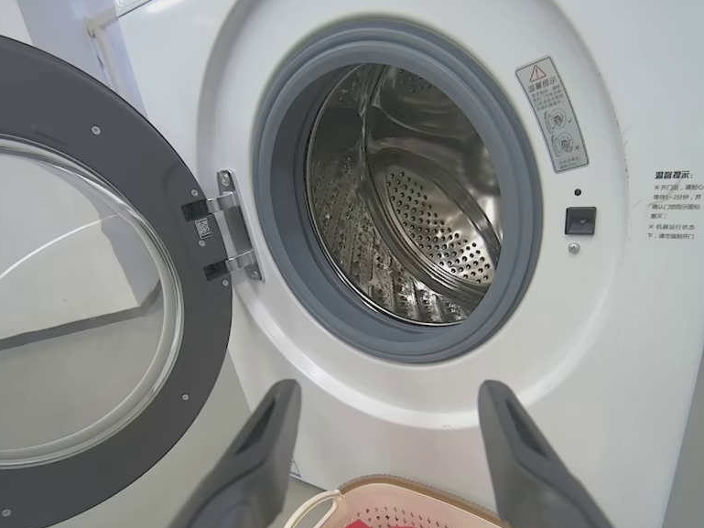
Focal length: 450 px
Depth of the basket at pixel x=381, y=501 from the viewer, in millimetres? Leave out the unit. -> 559
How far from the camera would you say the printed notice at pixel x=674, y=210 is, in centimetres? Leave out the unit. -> 28.9
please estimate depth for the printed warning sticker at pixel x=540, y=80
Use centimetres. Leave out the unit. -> 31.0
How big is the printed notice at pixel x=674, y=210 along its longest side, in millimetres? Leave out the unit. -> 45
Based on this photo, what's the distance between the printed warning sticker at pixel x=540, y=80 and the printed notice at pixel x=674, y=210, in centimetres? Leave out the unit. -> 12.7
